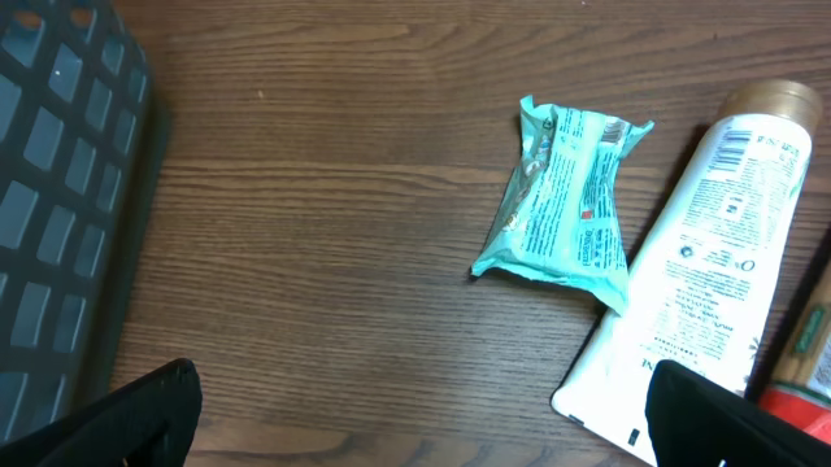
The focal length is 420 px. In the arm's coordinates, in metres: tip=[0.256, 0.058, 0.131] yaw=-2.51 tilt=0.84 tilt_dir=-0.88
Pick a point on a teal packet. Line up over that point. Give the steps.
Teal packet: at (552, 244)
Where the gripper would land: (431, 395)
Error right in the picture ≈ 0.064 m
Error up in the picture ≈ 0.074 m
Picture right, in the arm's axes = (cos(yaw), sin(yaw)) = (cos(-2.51), sin(-2.51)) = (-0.807, -0.590)
Picture up, in the arm's axes = (-sin(yaw), cos(yaw)) = (0.590, -0.807)
Move = error right × picture right + error up × picture up = 0.064 × (-0.807, -0.590) + 0.074 × (0.590, -0.807) = (-0.008, -0.097) m
New position = tip + move = (0.256, 0.058) + (-0.008, -0.097) = (0.248, -0.039) m
Length of the move = √((-0.008)² + (-0.097)²) = 0.097 m
Already lined up (within 0.02 m)? 0.097 ≥ 0.02, so no
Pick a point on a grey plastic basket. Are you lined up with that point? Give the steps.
Grey plastic basket: at (85, 121)
Where the gripper would land: (431, 395)
Error right in the picture ≈ -0.167 m
Error up in the picture ≈ 0.122 m
Picture right, in the arm's axes = (cos(yaw), sin(yaw)) = (cos(-2.51), sin(-2.51)) = (-0.807, -0.590)
Picture up, in the arm's axes = (-sin(yaw), cos(yaw)) = (0.590, -0.807)
Move = error right × picture right + error up × picture up = -0.167 × (-0.807, -0.590) + 0.122 × (0.590, -0.807) = (0.207, 0.000) m
New position = tip + move = (0.256, 0.058) + (0.207, 0.000) = (0.463, 0.058) m
Length of the move = √(0.207² + 0.000²) = 0.207 m
Lined up (within 0.02 m)? 0.207 ≥ 0.02, so no
